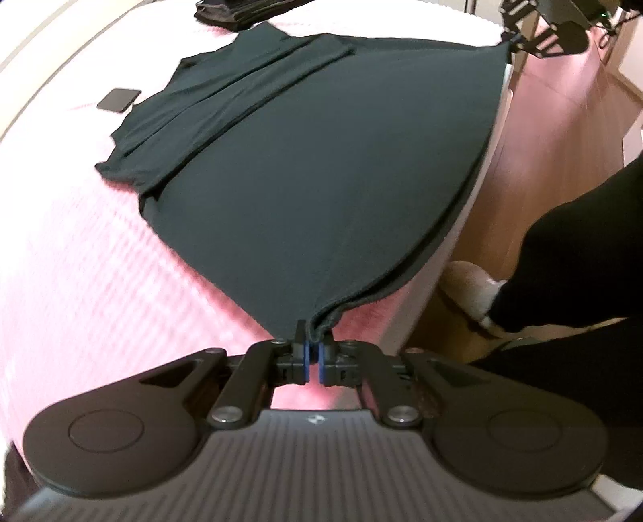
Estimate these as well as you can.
The phone at (119, 100) nearer to the lens than the pink bed at (80, 261)? Answer: Nope
Say whether the surface at (95, 240) sits closer to the lens than the surface at (260, 397) does. Answer: Nope
Let me know the depth of the surface at (207, 331). Tell me briefly. Answer: The camera sees the surface at (207, 331) at a depth of 287 mm.
Work out how far the surface at (103, 84) is from the camera's viewpoint. Tell me briefly. Answer: Seen from the camera, the surface at (103, 84) lies at a depth of 557 mm.
